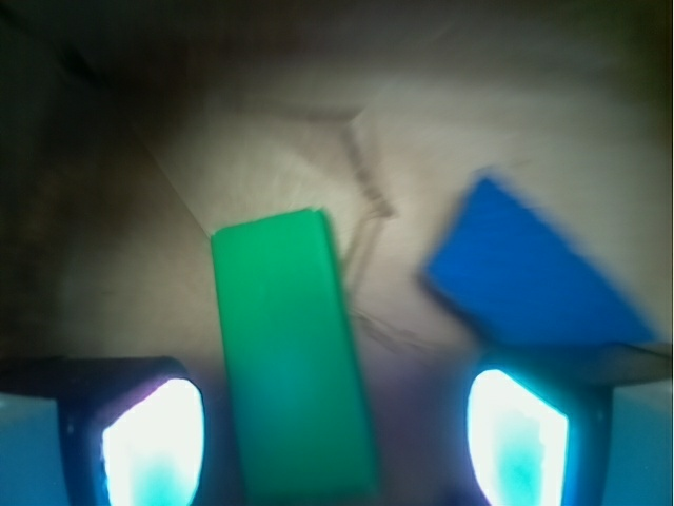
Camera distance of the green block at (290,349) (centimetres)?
7.7 cm from the camera.
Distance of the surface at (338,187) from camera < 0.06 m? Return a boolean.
False
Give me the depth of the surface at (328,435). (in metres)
I'd say 0.073 m.
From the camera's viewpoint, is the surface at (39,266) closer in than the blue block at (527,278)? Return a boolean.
False
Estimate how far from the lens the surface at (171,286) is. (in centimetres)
I'd say 10.0 cm.
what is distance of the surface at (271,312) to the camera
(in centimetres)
It's 7.8 cm away.
